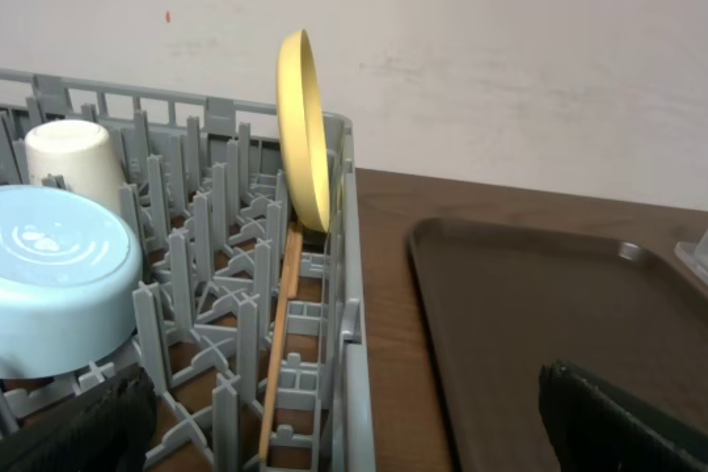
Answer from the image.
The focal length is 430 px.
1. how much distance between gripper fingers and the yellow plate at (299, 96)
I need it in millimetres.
261
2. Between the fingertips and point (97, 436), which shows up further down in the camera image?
point (97, 436)
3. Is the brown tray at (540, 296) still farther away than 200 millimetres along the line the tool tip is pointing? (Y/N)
Y
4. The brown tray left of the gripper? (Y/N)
N
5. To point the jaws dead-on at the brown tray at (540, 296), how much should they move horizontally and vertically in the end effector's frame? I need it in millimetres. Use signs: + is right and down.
[194, 162]
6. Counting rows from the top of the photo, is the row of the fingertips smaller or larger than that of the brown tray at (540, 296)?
larger
